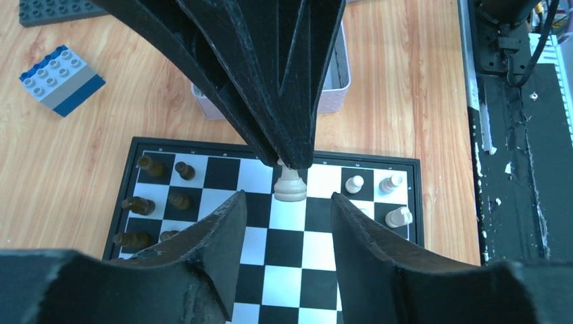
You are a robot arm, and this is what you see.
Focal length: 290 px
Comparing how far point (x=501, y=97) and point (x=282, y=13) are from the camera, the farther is point (x=501, y=97).
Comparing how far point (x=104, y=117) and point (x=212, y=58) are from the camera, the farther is point (x=104, y=117).
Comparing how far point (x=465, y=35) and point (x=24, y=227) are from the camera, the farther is point (x=465, y=35).
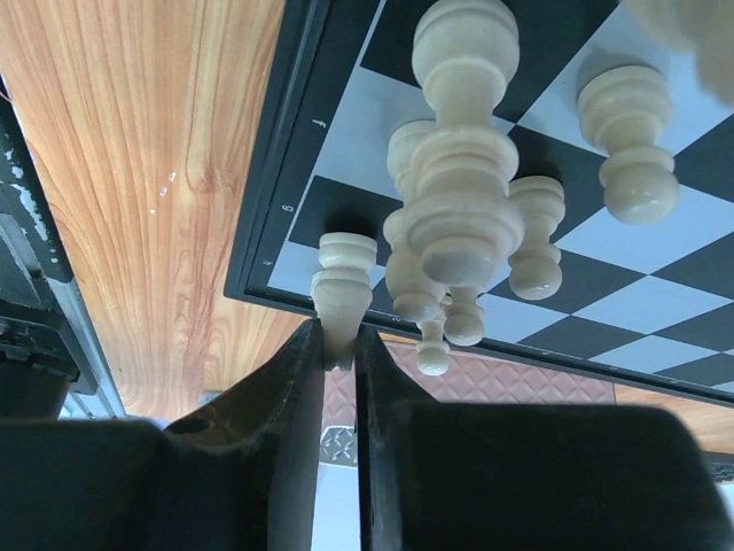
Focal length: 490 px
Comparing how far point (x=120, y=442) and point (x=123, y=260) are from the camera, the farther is point (x=123, y=260).
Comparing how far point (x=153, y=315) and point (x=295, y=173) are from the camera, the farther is point (x=153, y=315).
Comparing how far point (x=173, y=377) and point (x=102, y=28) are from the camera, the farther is point (x=173, y=377).
